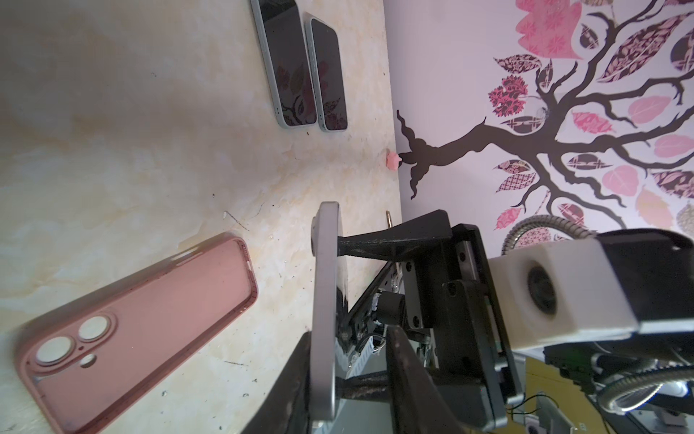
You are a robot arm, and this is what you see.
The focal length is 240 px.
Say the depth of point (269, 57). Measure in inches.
That's 11.0in.
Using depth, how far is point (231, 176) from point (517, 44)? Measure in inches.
approx 26.3in
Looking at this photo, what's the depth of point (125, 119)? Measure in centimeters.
The depth is 17.6cm.
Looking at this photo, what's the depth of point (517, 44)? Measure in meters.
Approximately 0.554m.
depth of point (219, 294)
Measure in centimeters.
It's roughly 23.6cm from the lens.
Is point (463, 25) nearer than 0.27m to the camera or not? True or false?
False.
